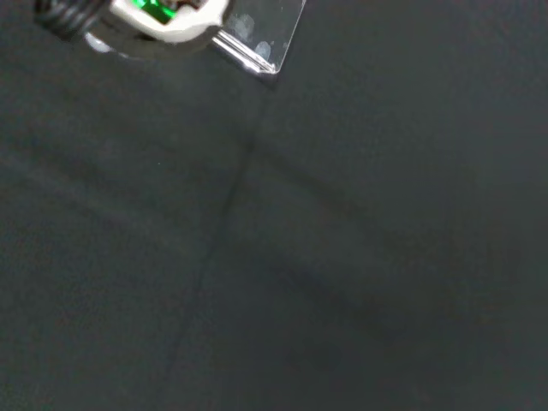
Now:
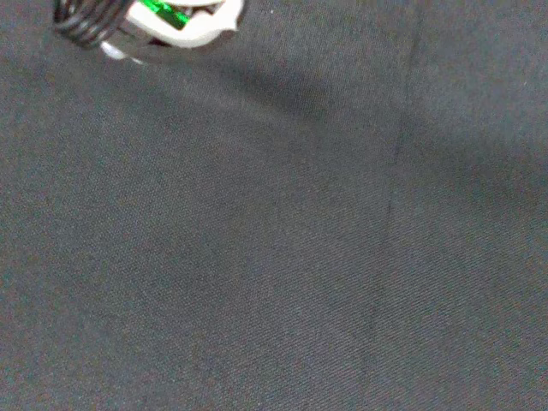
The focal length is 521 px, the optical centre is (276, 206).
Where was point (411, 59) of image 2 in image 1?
[227, 199]
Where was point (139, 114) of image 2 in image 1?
[73, 210]
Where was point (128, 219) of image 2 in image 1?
[57, 269]
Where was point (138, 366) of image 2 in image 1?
[52, 348]
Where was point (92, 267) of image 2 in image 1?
[34, 294]
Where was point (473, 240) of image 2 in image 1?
[237, 302]
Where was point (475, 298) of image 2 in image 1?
[232, 332]
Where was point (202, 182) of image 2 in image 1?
[101, 254]
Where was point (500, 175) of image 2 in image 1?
[259, 269]
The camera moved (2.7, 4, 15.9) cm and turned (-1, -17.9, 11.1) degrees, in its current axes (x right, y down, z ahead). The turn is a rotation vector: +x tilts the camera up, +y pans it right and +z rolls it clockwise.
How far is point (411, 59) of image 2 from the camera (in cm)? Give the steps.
In image 1: (227, 199)
Lens distortion: small
With the camera's turn undone = (227, 199) rotated by (1, 17.9, -11.1) degrees = (389, 183)
Shift in y = 183 − 59 = 124 px
Pixels from centre = 183 − 206 = -23 px
Depth = (focal length × move down − pixels from centre × move ahead) / shift = (521 × 4 − (-23) × 15.9) / 124 = (2084 − (-365.7)) / 124 = 2449.7 / 124 = 19.8 cm
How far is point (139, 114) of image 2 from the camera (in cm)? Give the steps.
In image 1: (73, 210)
Lens distortion: small
With the camera's turn undone = (73, 210) rotated by (1, 17.9, -11.1) degrees = (248, 222)
Shift in x = 248 − 139 = 109 px
Pixels from centre = 248 − 276 = -28 px
Depth = (focal length × move right − pixels from centre × move ahead) / shift = (521 × 2.7 − (-28) × 15.9) / 109 = (1406.7 − (-445.2)) / 109 = 1851.9 / 109 = 17.0 cm
